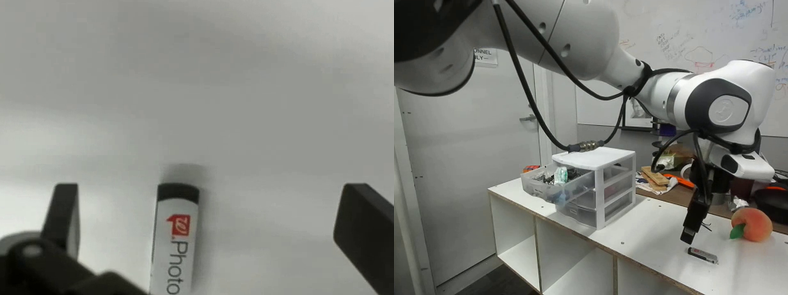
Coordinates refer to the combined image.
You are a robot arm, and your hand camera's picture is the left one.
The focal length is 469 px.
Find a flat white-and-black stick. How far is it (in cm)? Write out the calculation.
Pixel: (174, 245)
Endpoints: (153, 244), (195, 247)
Apparent size = √((195 - 153)² + (247 - 244)²) = 42 px
Real size ≈ 1.9 cm
Depth = focal length × real size / apparent size = 469 × 1.9 / 42 = 21.2 cm
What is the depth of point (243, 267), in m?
0.218
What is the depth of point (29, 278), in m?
0.101
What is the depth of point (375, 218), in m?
0.136
